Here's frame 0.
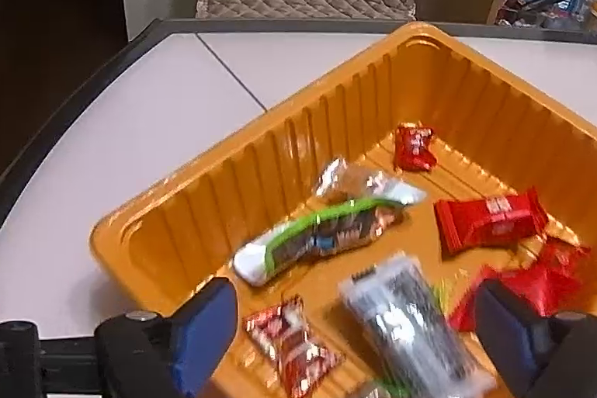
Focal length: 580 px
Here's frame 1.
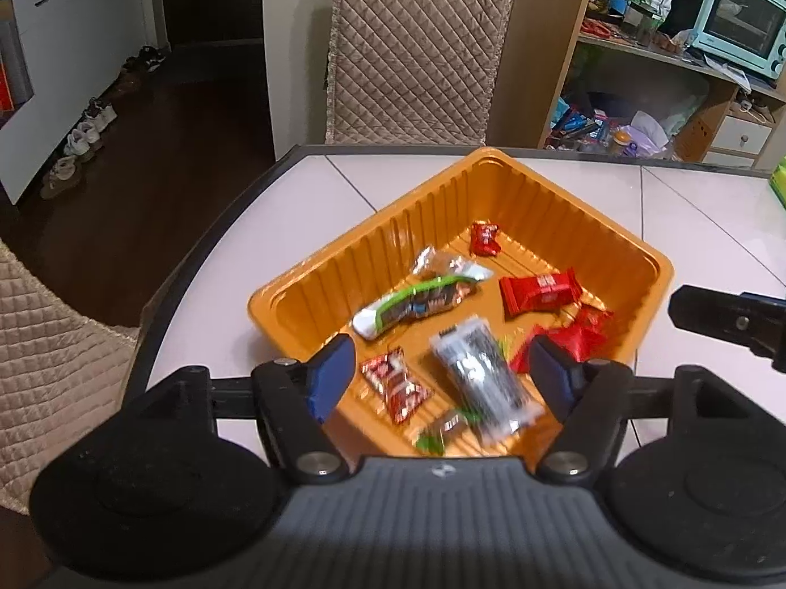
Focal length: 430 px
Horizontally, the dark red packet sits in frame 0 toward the right.
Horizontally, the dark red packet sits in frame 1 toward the right.
